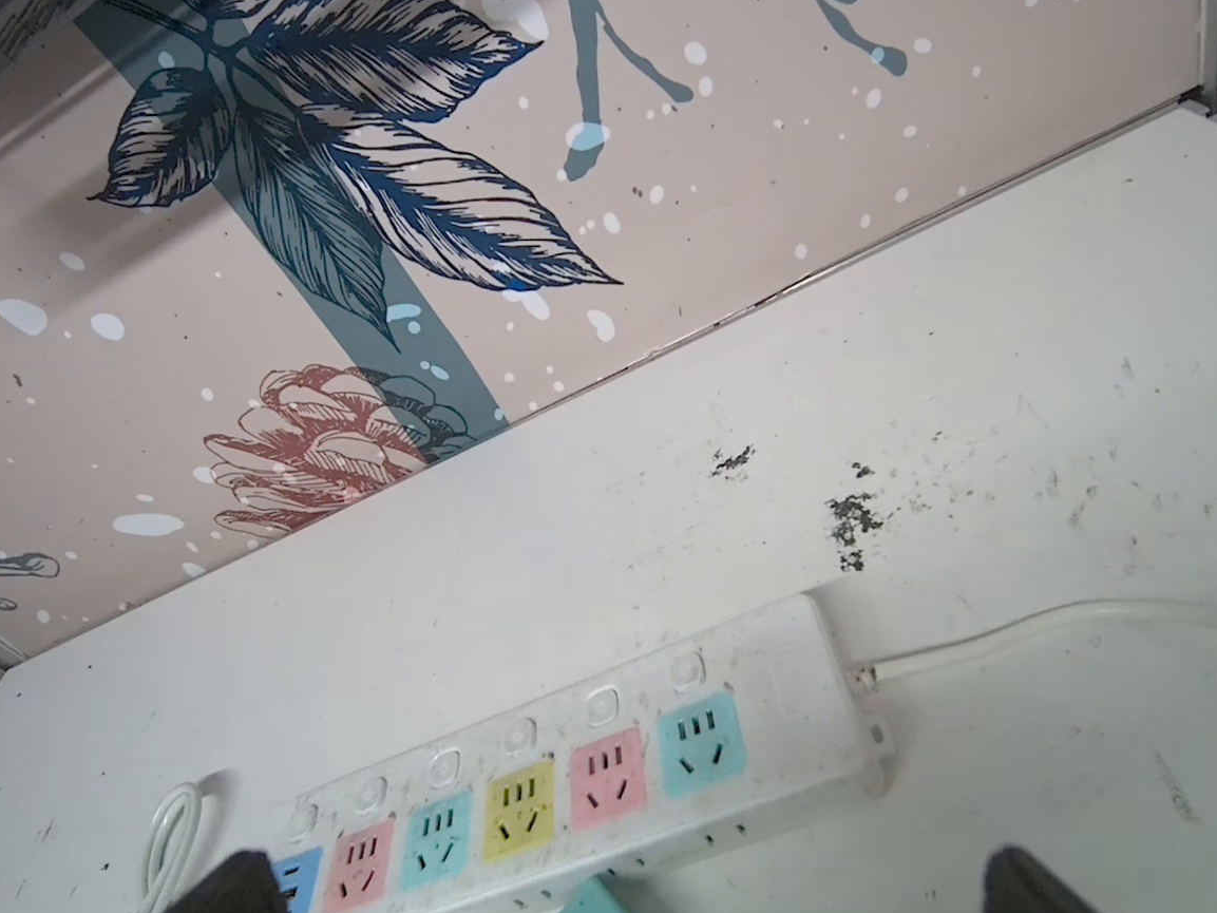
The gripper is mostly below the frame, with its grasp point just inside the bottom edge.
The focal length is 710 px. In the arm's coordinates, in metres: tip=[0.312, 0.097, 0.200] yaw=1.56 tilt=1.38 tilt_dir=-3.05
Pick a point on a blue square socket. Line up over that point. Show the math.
Blue square socket: at (705, 758)
Going straight down, the gripper lands: below the image
Gap right in the image ≈ -0.041 m
Gap up in the image ≈ 0.109 m
Image right, in the arm's axes = (cos(yaw), sin(yaw)) = (cos(1.56), sin(1.56)) = (0.011, 1.000)
Image up, in the arm's axes = (-sin(yaw), cos(yaw)) = (-1.000, 0.011)
Move = gap right * image right + gap up * image up = -0.041 * (0.011, 1.000) + 0.109 * (-1.000, 0.011) = (-0.109, -0.040) m
New position = tip + move = (0.312, 0.097) + (-0.109, -0.040) = (0.203, 0.057) m
Distance to move = sqrt((-0.109)^2 + (-0.040)^2) = 0.116 m
Already lined up (within 0.02 m)? 0.116 >= 0.02, so no
